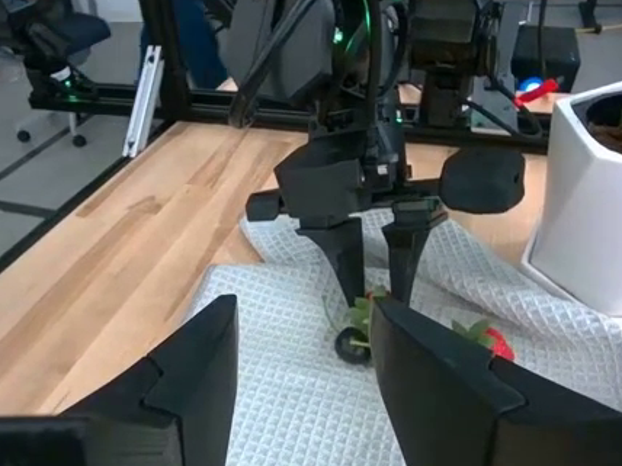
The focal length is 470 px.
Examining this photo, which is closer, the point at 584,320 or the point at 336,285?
the point at 584,320

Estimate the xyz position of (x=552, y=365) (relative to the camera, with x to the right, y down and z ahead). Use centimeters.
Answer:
(15.8, 8.7, 32.3)

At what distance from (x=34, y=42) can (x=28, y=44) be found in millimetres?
11

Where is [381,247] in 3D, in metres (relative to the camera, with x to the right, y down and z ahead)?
(0.058, 0.012, 0.401)

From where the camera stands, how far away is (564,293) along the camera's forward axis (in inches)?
13.85

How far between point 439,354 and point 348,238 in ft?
0.881

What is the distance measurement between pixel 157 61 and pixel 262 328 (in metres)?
0.422

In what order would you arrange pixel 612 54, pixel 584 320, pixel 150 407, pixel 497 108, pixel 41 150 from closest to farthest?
pixel 150 407 → pixel 584 320 → pixel 497 108 → pixel 41 150 → pixel 612 54

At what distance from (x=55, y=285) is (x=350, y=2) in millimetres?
337

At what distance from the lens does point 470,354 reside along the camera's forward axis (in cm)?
7.6

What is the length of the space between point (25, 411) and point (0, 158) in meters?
2.579

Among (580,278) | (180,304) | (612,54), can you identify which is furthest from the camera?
(612,54)

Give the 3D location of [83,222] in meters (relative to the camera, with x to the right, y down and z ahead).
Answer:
(-0.239, -0.011, 0.478)

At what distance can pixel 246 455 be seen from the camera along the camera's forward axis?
0.280 meters

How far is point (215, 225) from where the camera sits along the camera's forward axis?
467 millimetres

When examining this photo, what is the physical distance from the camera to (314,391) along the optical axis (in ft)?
1.029

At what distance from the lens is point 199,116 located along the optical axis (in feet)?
2.167

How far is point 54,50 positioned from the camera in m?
0.687

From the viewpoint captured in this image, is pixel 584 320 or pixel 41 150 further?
pixel 41 150

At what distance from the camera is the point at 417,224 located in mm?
307

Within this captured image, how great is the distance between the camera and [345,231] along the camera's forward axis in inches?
13.41

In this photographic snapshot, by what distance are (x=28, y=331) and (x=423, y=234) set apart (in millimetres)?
314

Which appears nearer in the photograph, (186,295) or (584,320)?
(584,320)
